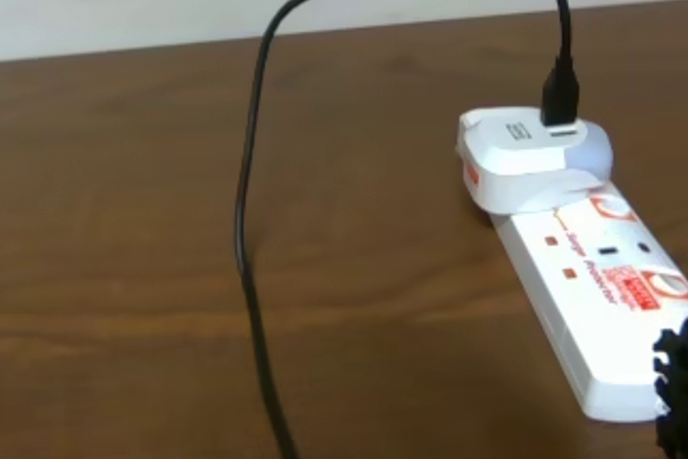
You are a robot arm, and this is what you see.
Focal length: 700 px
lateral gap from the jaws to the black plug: right 122 mm
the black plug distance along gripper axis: 245 mm
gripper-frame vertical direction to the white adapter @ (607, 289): down
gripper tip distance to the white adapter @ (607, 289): 230 mm
